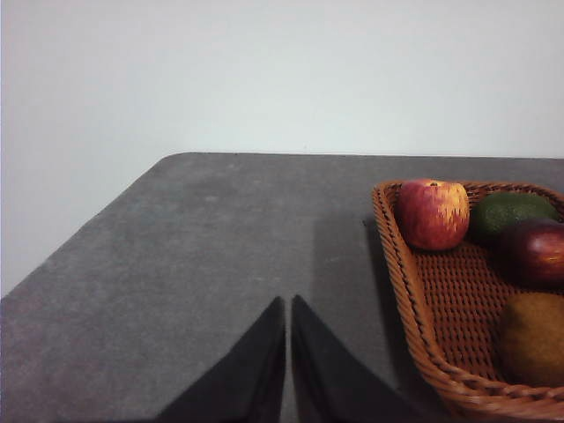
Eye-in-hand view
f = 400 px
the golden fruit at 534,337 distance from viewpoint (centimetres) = 24
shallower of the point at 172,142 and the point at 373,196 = point at 373,196
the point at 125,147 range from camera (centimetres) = 75
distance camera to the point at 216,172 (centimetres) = 67
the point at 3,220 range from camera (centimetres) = 82
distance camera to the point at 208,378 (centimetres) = 8
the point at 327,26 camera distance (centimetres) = 65
